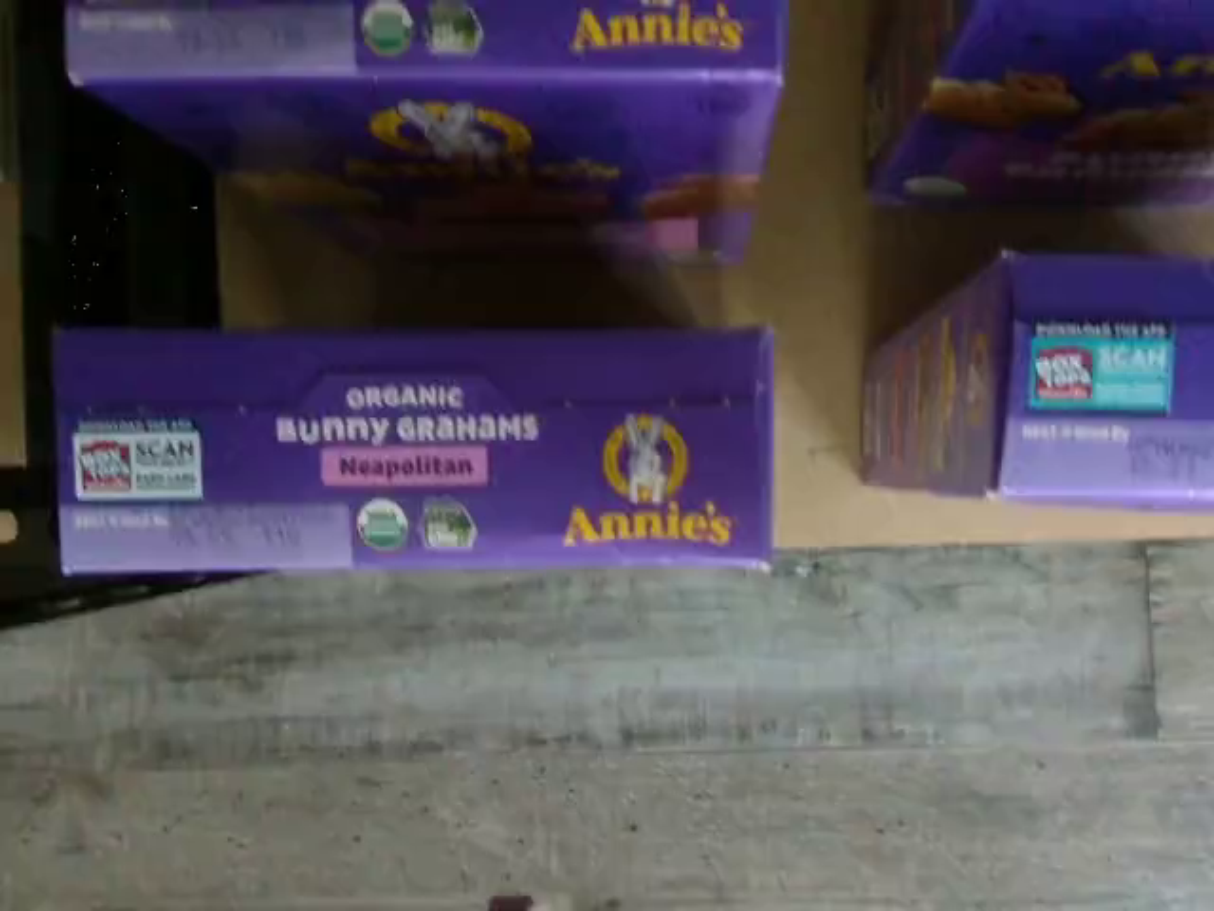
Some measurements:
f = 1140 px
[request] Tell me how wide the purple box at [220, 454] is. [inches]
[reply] 1.7 inches, roughly.
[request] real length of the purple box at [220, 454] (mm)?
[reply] Roughly 134 millimetres.
